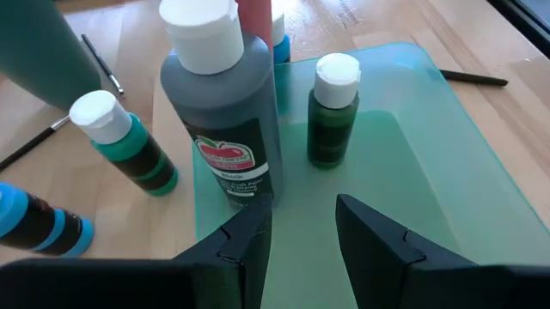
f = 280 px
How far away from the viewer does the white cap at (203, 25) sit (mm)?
About 91 millimetres from the camera.

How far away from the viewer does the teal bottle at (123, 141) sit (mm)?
About 177 millimetres from the camera.

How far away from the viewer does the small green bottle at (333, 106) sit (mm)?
About 176 millimetres from the camera.

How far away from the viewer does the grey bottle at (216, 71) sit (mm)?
About 108 millimetres from the camera.

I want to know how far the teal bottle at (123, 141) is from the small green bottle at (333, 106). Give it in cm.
13.6 centimetres or so.

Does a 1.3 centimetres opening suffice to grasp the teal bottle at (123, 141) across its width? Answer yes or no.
No.

